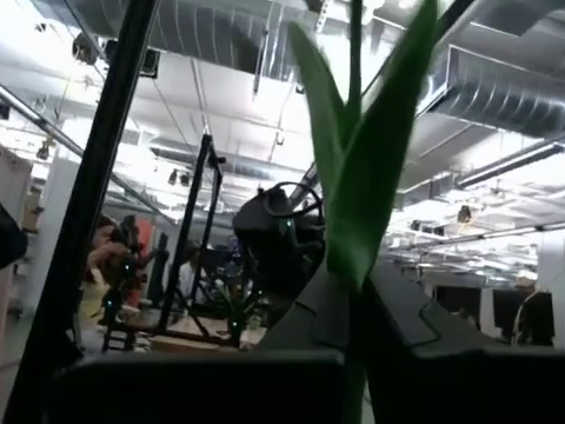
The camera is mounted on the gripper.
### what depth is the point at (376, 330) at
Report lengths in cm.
7.5 cm

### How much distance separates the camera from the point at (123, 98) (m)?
0.597 m

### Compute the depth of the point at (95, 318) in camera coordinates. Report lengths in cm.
190.5 cm

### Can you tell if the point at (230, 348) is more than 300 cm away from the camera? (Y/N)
N

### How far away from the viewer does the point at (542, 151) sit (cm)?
345.6 cm

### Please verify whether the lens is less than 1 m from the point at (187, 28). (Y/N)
N

